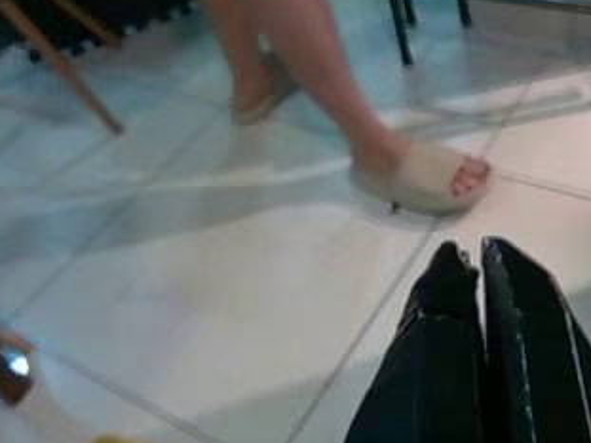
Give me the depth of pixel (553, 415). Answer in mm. 70 millimetres
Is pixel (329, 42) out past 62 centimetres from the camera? yes
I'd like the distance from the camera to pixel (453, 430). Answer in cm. 7.1 centimetres
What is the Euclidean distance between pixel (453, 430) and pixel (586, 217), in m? 1.019 metres
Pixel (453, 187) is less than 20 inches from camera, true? no
